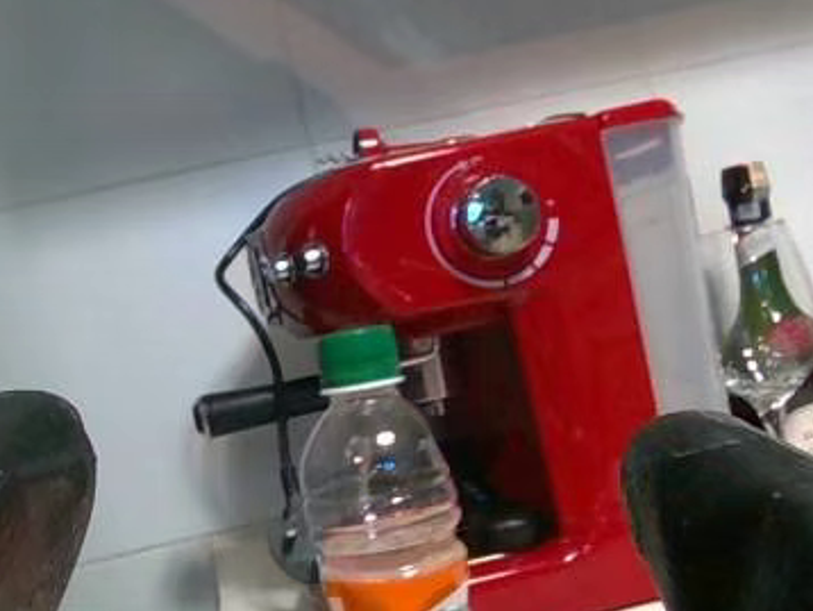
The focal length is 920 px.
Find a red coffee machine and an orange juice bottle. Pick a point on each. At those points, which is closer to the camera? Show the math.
Red coffee machine: pixel (525, 257), depth ≈ 50.3 cm
Orange juice bottle: pixel (380, 489), depth ≈ 32.6 cm
Comparison: 32.6 < 50.3
Answer: orange juice bottle
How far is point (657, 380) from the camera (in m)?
0.52
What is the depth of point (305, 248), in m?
0.51
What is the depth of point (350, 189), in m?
0.50
